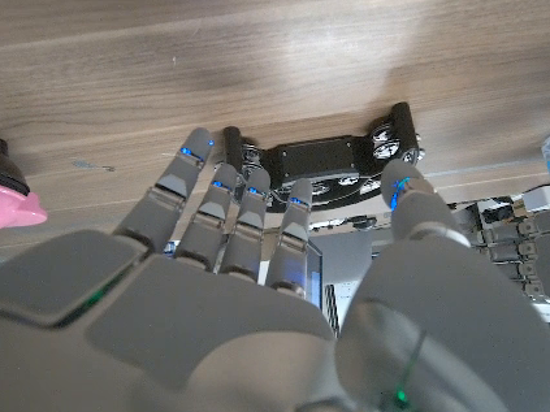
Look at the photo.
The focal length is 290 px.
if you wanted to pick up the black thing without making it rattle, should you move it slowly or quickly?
slowly
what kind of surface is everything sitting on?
it's a brownish-grey surface with a wood grain look.
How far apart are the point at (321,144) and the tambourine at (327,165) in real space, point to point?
about 0.024 metres
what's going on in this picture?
a grey robot hand with little blue lights on its fingers is reaching over a black tambourine with silver jingles, and part of something pink shows at the left edge.
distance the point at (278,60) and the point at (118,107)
about 0.138 metres
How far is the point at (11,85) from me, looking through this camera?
about 0.214 metres
